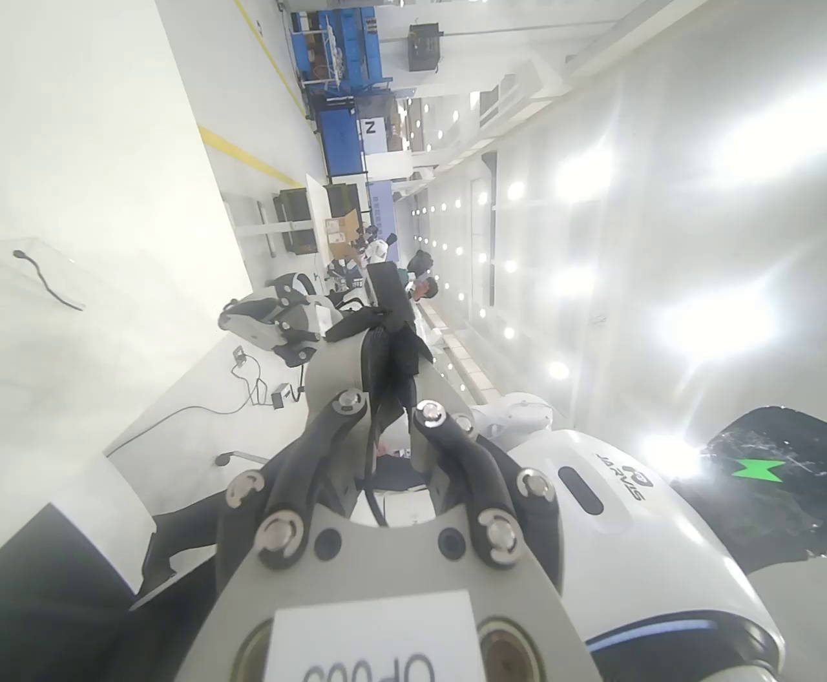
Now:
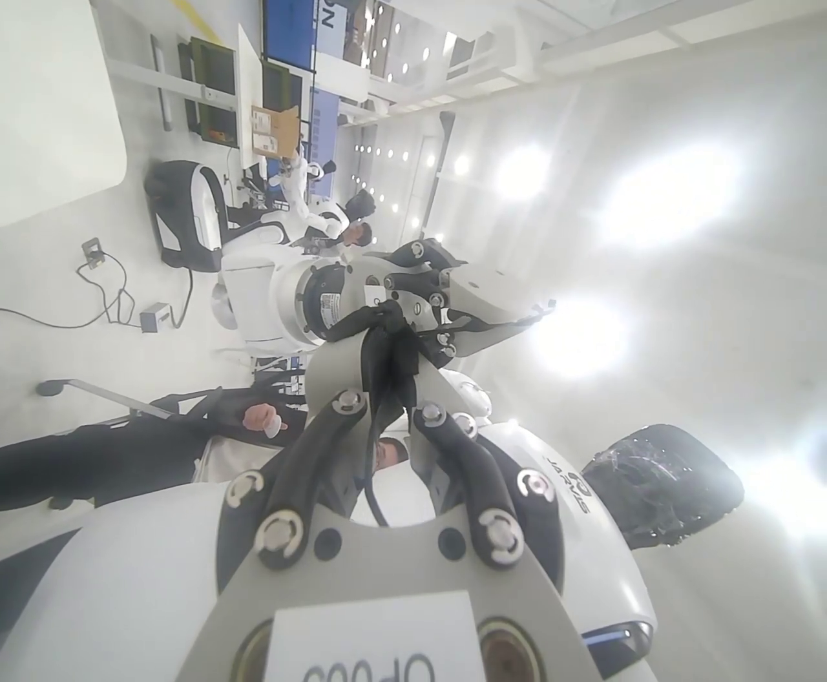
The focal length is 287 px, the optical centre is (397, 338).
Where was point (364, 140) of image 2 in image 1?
[418, 204]
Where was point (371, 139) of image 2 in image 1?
[424, 201]
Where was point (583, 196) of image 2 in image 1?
[666, 171]
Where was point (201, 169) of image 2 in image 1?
[298, 276]
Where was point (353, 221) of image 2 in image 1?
[418, 278]
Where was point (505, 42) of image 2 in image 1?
[526, 74]
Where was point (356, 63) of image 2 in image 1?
[399, 149]
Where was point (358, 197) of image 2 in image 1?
[416, 256]
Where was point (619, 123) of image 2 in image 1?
[684, 85]
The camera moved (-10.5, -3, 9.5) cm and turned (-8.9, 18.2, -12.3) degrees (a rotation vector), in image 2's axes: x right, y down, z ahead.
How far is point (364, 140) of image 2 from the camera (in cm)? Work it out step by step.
Same point in image 1: (418, 204)
Lens distortion: small
With the camera's turn undone = (418, 204) rotated by (8.9, -18.2, 12.3) degrees = (360, 141)
Disparity in x = 360 − 364 = -4 px, too small to triangulate
Estimated depth ≈ 680.2 cm
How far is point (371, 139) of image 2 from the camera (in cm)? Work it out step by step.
Same point in image 1: (424, 201)
Lens distortion: small
With the camera's turn undone = (424, 201) rotated by (8.9, -18.2, 12.3) degrees = (368, 141)
Disparity in x = 368 − 371 = -3 px, too small to triangulate
Estimated depth ≈ 679.8 cm
